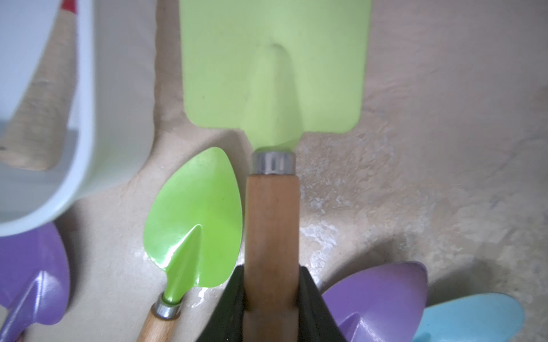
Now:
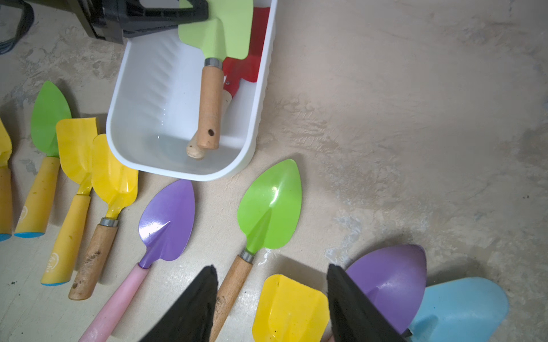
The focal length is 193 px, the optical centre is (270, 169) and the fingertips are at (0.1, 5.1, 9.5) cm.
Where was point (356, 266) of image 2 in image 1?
[331, 293]
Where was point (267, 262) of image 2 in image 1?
[205, 303]
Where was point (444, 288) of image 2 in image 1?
[446, 308]
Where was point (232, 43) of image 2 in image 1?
out of view
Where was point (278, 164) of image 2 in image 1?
[198, 157]
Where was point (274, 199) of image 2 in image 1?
[200, 214]
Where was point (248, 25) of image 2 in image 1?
out of view
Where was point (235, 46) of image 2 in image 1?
out of view
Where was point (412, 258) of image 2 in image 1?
[408, 280]
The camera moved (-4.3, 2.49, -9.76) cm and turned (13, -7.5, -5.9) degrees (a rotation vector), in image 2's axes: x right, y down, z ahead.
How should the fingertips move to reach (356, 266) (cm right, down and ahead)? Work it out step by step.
Match in image 1: (331, 293)
Lens distortion: small
Corrected for the turn = (331, 293) rotated by (-13, 7.5, 5.9) degrees = (358, 386)
Disparity in y = 386 − 266 = 120 px
Pixels from centre = 386 − 169 = 217 px
Depth = (focal length × move down − pixels from centre × move ahead) / disparity = (193 × 2.49 − 217 × (-9.76)) / 120 = (480.57 − (-2117.92)) / 120 = 2598.49 / 120 = 21.7 cm
Right of the camera ≈ 9.6 cm
Down from the camera ≈ 10.2 cm
From the fingertips = (right, down, depth) − fingertips = (9.6, 10.2, 21.7) − (0.1, 5.1, 9.5) = (9.5, 5.1, 12.2) cm
Between the fingers? no
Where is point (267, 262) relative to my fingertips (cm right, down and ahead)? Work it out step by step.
Match in image 1: (205, 303)
Lens distortion: small
Corrected for the turn = (205, 303) rotated by (-13, 7.5, 5.9) degrees = (204, 365)
Disparity in y = 365 − 262 = 103 px
Pixels from centre = 365 − 169 = 196 px
Depth = (focal length × move down − pixels from centre × move ahead) / disparity = (193 × 2.49 − 196 × (-9.76)) / 103 = (480.57 − (-1912.96)) / 103 = 2393.53 / 103 = 23.2 cm
Right of the camera ≈ -0.3 cm
Down from the camera ≈ 10.5 cm
From the fingertips = (right, down, depth) − fingertips = (-0.3, 10.5, 23.2) − (0.1, 5.1, 9.5) = (-0.4, 5.4, 13.7) cm
Between the fingers? no
